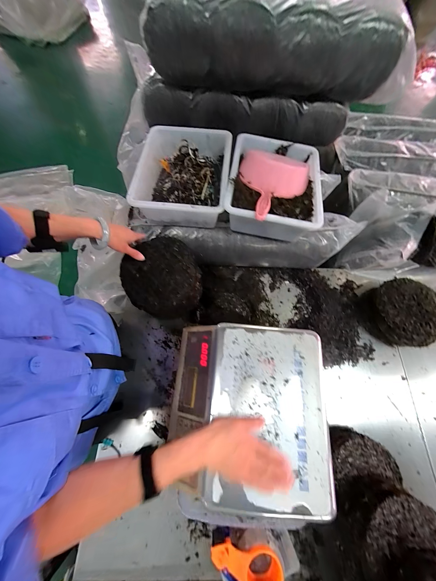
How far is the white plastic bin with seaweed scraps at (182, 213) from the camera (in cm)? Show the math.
Endpoints: (128, 186), (227, 186)
Actual size ≈ 32.6 cm
Size in pixels = 227 - 128 = 99 px
Focal length ≈ 200 px
Depth = focal length × actual size / size in pixels = 200 × 32.6 / 99 = 65.9 cm
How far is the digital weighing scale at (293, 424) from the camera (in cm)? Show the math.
Endpoints: (251, 325), (251, 526)
Actual size ≈ 42.9 cm
Size in pixels = 526 - 325 = 201 px
Depth = focal length × actual size / size in pixels = 200 × 42.9 / 201 = 42.7 cm
